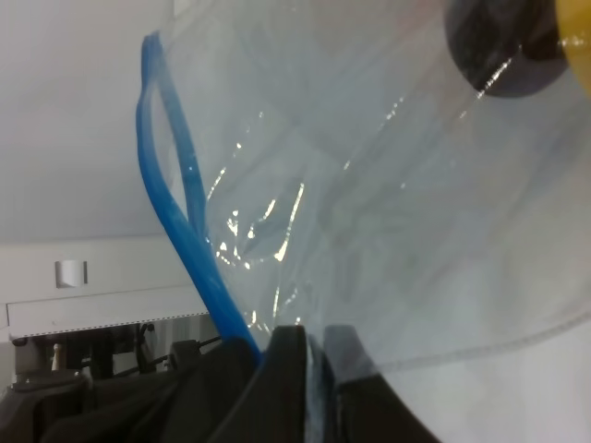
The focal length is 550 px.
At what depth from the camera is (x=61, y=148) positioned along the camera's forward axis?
0.92 m

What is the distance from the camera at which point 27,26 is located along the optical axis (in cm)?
72.8

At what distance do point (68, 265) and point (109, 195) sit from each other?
26.33 inches

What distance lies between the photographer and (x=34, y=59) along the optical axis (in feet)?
2.54

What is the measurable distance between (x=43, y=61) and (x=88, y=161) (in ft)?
0.69

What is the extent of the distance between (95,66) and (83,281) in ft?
3.17

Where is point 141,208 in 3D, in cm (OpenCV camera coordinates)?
(-29.1, -3.2, 107.1)

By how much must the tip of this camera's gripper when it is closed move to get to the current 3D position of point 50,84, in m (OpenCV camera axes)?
(-0.357, -0.235, 0.695)

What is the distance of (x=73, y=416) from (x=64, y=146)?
0.90 metres

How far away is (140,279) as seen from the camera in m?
1.68

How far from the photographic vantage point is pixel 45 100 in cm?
83.7

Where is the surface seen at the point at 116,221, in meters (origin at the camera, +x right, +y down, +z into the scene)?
(-0.346, -0.008, 1.096)

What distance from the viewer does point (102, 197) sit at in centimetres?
103.2

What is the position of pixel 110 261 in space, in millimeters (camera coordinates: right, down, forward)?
(-523, 105, 1598)

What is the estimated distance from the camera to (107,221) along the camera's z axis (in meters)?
1.09

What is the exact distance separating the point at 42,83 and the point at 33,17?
11.4 cm

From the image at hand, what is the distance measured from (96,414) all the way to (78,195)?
3.200 ft

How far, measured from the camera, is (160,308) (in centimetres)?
175.1

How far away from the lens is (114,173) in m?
0.99
